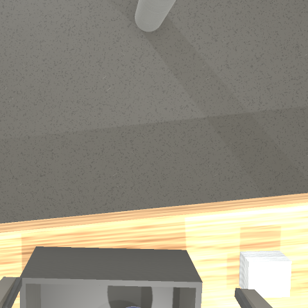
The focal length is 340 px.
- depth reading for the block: 284 millimeters.
